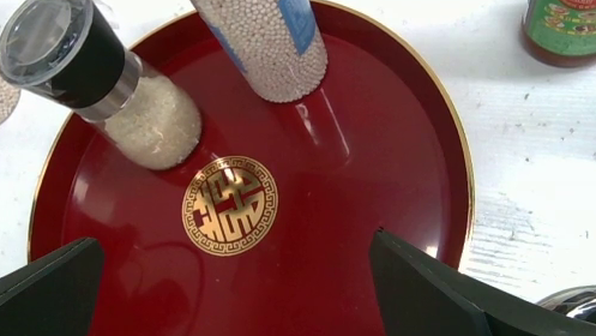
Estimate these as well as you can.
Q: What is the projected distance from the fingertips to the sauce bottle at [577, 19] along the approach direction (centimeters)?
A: 13.2 cm more.
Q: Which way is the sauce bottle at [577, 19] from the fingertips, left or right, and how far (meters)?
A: Around 0.170 m to the right.
